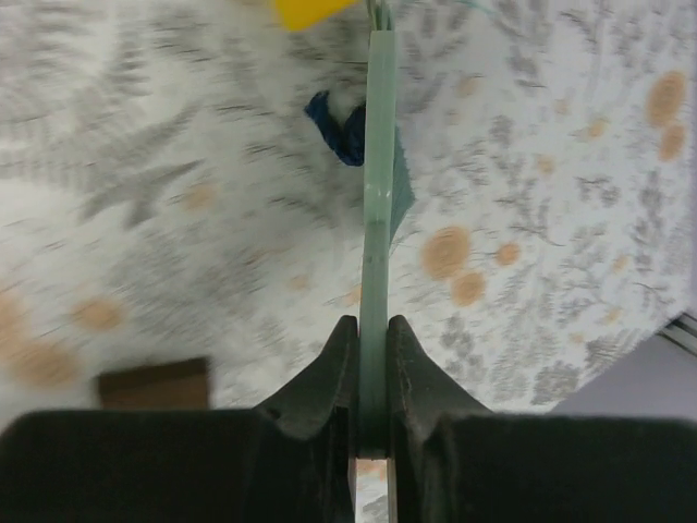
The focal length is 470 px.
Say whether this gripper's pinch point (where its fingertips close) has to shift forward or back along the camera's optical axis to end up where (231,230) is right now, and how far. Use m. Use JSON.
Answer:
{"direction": "forward", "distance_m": 0.107}

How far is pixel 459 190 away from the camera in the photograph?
300 mm

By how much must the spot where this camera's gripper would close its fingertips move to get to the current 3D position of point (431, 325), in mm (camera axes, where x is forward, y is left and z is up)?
(194, -54, -27)

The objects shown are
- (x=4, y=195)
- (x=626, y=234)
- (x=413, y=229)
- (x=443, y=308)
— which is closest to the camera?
(x=4, y=195)

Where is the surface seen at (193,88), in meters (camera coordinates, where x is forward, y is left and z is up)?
(0.220, 0.071, 0.079)

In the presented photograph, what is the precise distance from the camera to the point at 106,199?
0.227 m

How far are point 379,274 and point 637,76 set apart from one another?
0.984ft

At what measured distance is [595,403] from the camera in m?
0.504

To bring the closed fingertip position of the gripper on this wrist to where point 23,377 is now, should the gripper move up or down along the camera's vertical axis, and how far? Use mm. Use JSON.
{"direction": "down", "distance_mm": 40}

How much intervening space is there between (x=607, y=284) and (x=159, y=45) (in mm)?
385

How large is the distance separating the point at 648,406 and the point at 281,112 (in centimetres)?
48.6

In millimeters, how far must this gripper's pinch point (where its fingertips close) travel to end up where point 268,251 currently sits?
134

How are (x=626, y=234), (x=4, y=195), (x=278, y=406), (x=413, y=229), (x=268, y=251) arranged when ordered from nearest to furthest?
(x=278, y=406)
(x=4, y=195)
(x=268, y=251)
(x=413, y=229)
(x=626, y=234)

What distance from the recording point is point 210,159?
237mm

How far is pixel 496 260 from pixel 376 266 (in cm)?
23.6

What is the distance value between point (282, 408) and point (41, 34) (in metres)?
0.196

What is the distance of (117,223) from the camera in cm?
23.4

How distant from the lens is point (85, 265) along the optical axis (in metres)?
0.237

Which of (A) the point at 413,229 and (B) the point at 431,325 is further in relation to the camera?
(B) the point at 431,325

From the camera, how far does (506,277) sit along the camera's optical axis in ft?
1.151

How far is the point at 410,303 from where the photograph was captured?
0.326 metres

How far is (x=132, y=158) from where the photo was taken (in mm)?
224

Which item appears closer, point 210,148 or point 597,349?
point 210,148

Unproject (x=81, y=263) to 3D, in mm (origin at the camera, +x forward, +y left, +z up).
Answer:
(235, 130, -1)

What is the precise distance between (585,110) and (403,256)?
0.159 meters

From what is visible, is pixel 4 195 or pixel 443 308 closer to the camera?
pixel 4 195

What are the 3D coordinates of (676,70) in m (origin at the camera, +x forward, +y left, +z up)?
(0.325, -0.238, 0.138)
